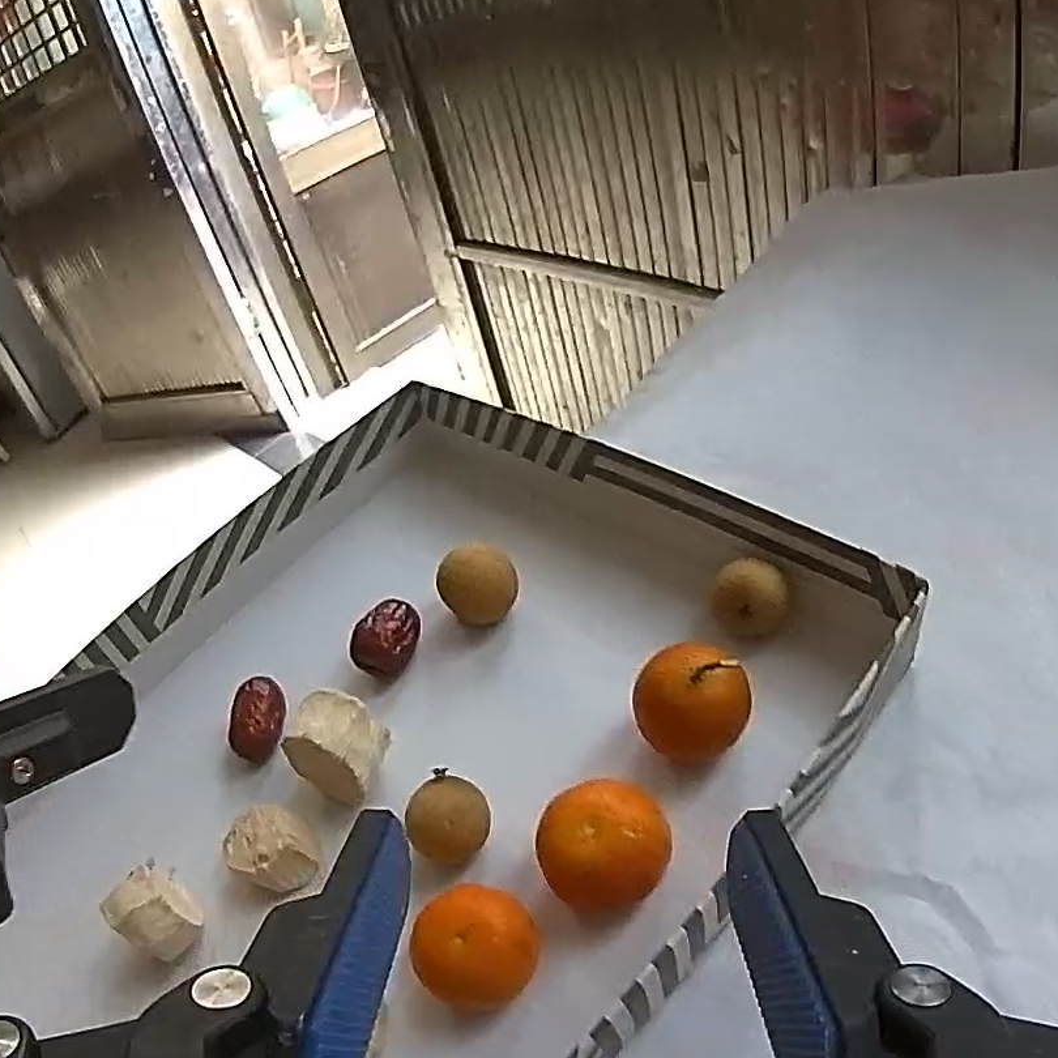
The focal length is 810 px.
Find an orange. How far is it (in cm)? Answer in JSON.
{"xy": [602, 841], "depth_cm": 18.6}
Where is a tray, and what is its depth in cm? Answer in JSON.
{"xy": [617, 546], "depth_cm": 28.2}
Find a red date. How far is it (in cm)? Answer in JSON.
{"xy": [261, 705], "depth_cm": 25.3}
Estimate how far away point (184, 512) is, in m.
1.777
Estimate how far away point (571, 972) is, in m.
0.192
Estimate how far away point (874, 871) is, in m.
0.194
